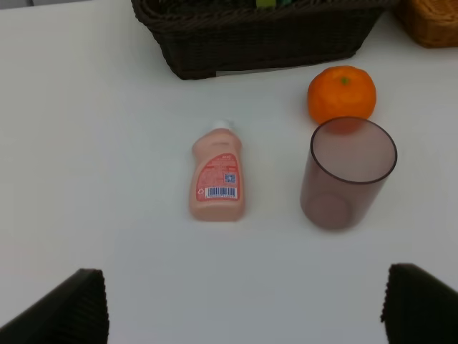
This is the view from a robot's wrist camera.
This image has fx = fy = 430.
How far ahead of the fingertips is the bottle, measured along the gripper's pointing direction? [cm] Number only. 28.1
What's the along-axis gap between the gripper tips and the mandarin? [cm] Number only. 35.5
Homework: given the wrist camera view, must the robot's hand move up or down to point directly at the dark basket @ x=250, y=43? up
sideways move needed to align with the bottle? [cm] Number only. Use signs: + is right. -1.7
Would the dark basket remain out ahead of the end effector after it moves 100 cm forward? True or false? false
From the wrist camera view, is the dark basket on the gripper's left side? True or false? false
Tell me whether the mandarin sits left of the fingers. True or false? false
